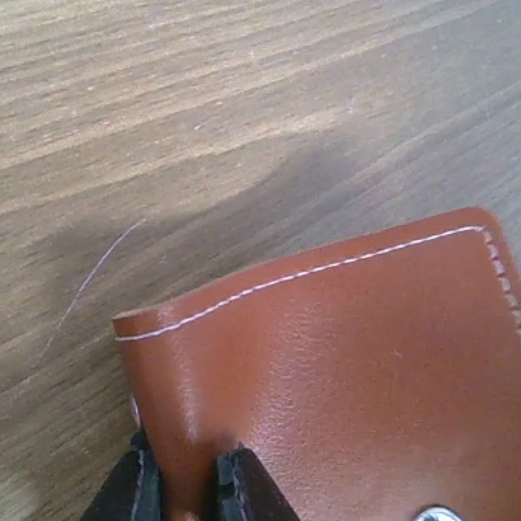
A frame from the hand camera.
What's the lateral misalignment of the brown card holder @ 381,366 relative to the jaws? right 31 millimeters
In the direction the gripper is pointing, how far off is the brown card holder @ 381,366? 10 millimeters
